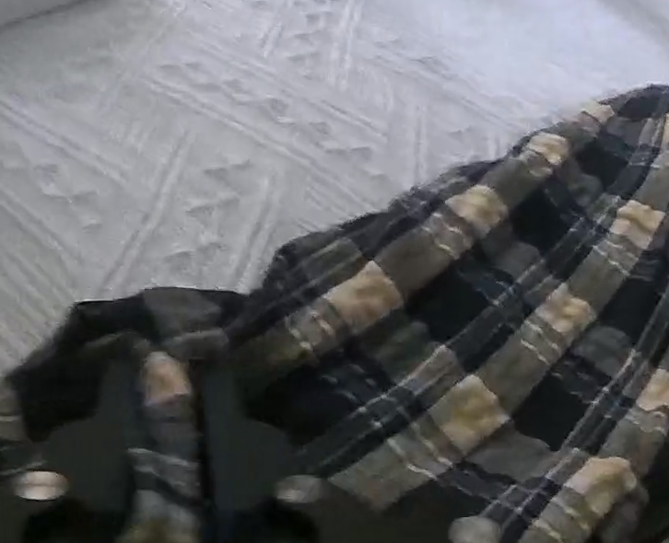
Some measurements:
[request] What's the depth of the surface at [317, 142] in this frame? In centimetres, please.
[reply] It's 18.4 centimetres away.
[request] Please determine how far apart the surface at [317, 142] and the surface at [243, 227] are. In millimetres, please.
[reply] 45 millimetres or so.
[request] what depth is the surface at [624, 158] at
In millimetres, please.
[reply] It's roughly 198 millimetres from the lens.
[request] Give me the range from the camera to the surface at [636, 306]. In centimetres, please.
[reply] I'd estimate 15.8 centimetres.
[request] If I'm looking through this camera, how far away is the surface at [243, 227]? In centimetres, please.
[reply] 15.9 centimetres, roughly.
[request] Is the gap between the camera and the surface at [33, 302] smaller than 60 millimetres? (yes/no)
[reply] No
